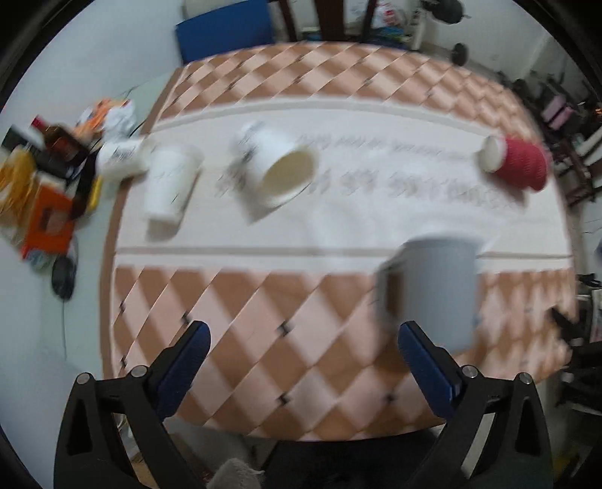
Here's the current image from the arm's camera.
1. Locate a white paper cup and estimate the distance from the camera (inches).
[278, 171], 9.3 in
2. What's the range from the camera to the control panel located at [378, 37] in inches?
not visible
